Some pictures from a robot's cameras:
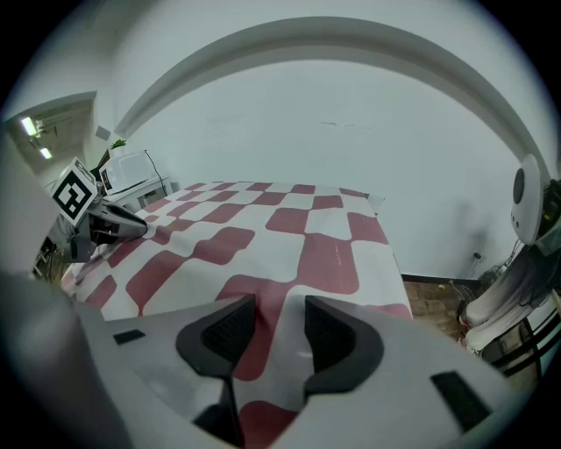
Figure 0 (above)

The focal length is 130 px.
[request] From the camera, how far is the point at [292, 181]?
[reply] I'd say 73.5 centimeters.
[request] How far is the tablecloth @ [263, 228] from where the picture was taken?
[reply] The tablecloth @ [263, 228] sits about 20.4 centimeters away.
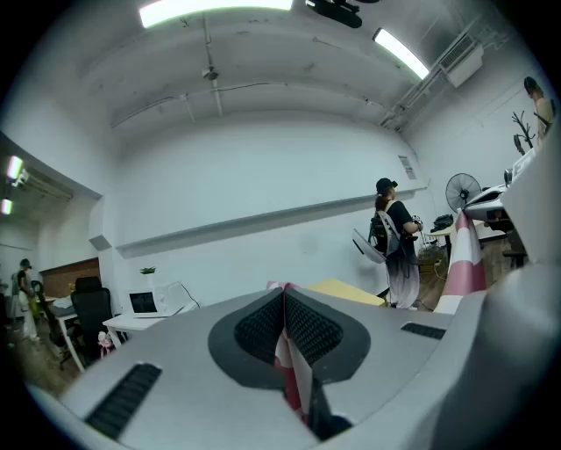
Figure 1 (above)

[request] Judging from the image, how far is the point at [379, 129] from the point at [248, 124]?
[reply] About 260.3 centimeters apart.
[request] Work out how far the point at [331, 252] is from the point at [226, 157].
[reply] About 163.8 centimeters apart.
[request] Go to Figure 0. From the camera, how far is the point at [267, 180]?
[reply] Roughly 77.5 centimeters from the viewpoint.
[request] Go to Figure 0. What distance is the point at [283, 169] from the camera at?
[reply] The point at [283, 169] sits about 71.0 centimeters away.
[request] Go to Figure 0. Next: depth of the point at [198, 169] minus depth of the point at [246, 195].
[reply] The point at [198, 169] sits 52.0 centimeters further back.
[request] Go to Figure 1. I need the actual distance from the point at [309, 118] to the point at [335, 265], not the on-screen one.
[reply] Just about 215.1 centimeters.
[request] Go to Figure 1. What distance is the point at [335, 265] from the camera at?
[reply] I'd estimate 145.6 centimeters.
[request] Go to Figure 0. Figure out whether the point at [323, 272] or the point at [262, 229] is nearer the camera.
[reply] The point at [323, 272] is closer.
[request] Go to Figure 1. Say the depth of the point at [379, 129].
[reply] 201.9 centimeters, roughly.
